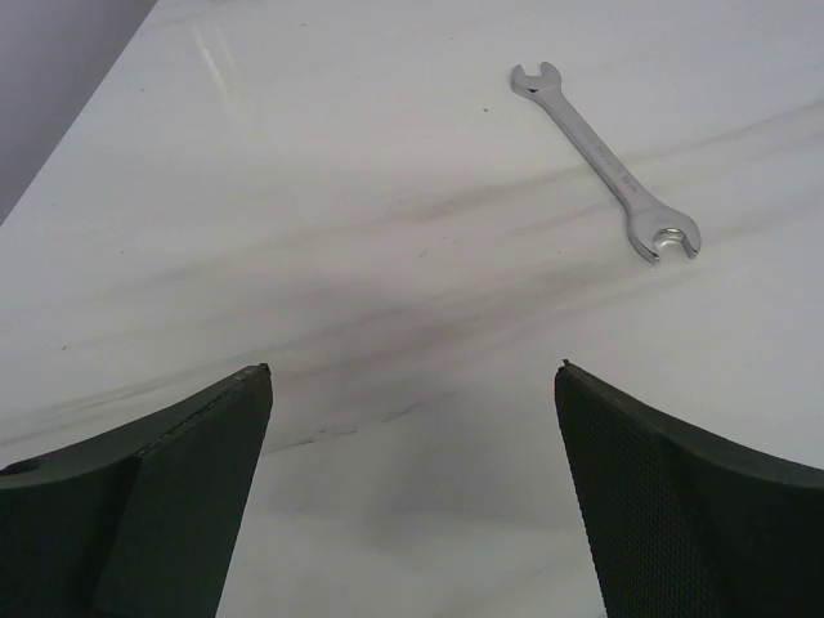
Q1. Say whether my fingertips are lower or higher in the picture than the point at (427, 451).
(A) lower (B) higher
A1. (B)

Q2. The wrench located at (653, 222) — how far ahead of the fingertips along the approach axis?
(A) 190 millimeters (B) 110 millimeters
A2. (B)

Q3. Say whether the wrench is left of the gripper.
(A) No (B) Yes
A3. (A)

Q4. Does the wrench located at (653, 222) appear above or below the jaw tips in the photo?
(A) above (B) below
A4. (A)

